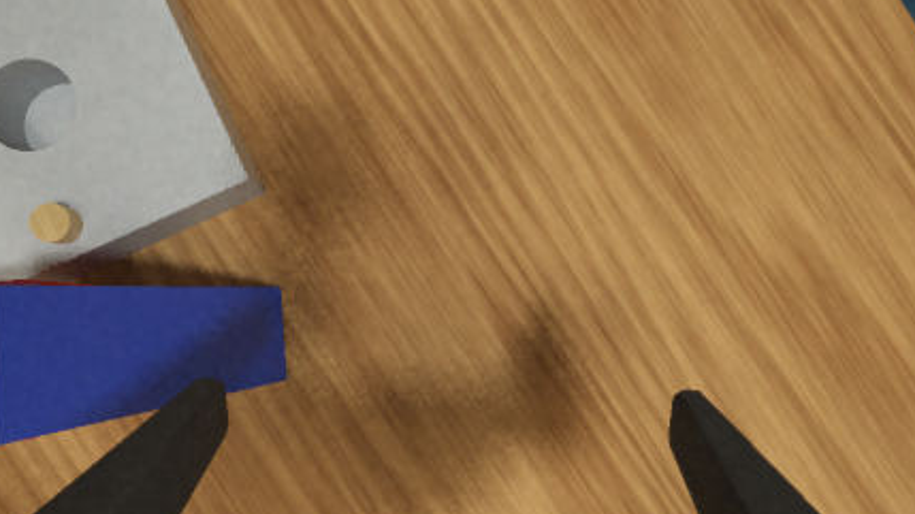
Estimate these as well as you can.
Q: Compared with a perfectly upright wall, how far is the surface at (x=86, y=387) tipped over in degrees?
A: 19 degrees
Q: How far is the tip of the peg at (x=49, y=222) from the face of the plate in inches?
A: 0.5 inches
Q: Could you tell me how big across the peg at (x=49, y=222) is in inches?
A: 0.6 inches
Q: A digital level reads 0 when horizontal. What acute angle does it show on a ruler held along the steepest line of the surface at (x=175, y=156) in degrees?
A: 0 degrees
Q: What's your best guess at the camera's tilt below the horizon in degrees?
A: 85 degrees
